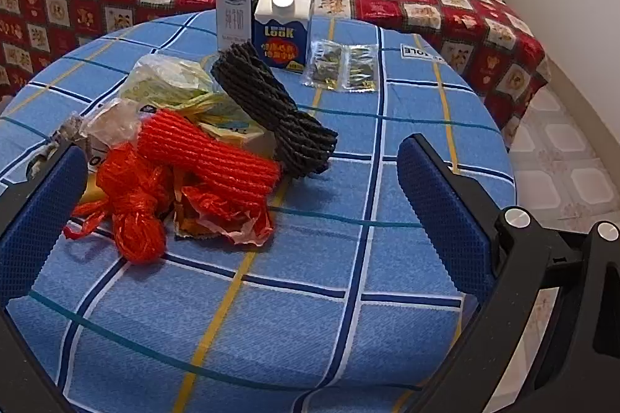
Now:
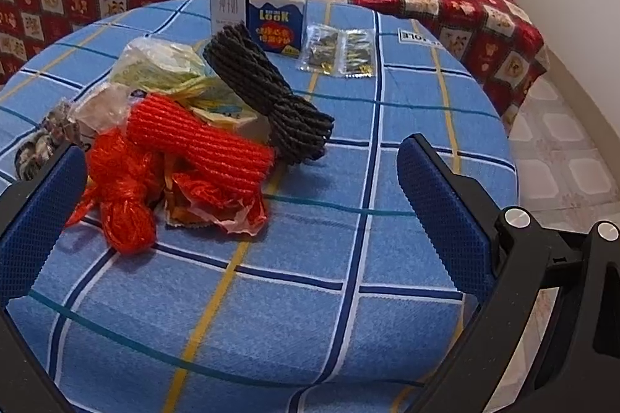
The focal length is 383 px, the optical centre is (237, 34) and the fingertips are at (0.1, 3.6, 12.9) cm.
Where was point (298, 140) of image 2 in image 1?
[303, 154]
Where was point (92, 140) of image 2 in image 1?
[104, 153]
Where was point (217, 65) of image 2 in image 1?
[225, 82]
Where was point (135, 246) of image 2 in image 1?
[146, 257]
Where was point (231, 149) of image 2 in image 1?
[238, 163]
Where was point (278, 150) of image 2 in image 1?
[284, 164]
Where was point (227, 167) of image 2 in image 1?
[234, 180]
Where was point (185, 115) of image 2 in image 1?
[194, 131]
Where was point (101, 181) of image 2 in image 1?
[113, 194]
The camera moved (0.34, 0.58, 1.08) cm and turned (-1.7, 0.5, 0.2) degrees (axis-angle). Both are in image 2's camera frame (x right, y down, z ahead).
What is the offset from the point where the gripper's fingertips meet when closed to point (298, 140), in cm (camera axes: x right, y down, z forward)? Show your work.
Match in image 1: (303, 154)
Lens distortion: small
Without the rotation = (303, 154) rotated by (1.7, -0.5, -0.2) degrees = (299, 141)
Parallax in x = 299 - 298 = 1 px, too small to triangulate
Depth by eye: about 28.1 cm
Right of the camera: about 4.7 cm
Down from the camera: about 8.1 cm
Offset = (right, down, depth) - fingertips = (4.7, 8.1, 28.1) - (0.1, 3.6, 12.9) = (4.6, 4.5, 15.2) cm
If I closed now, would that point be between the fingertips? no
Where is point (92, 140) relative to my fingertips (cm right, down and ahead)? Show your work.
Match in image 1: (104, 153)
Lens distortion: large, but it mostly cancels out here
Without the rotation = (104, 153) rotated by (1.7, -0.5, -0.2) degrees = (102, 141)
Parallax in x = 102 - 92 = 10 px
Pixels from centre = 102 - 237 = -135 px
Depth = (focal length * move right - pixels from centre * move ahead) / parallax = (383 * 0.34 - (-135) * 1.08) / 10 = (130.22 - (-145.8)) / 10 = 276.02 / 10 = 27.6 cm
Right of the camera: about -11.3 cm
Down from the camera: about 8.3 cm
Offset = (right, down, depth) - fingertips = (-11.3, 8.3, 27.6) - (0.1, 3.6, 12.9) = (-11.4, 4.7, 14.7) cm
If I closed now, would that point be between the fingertips? no
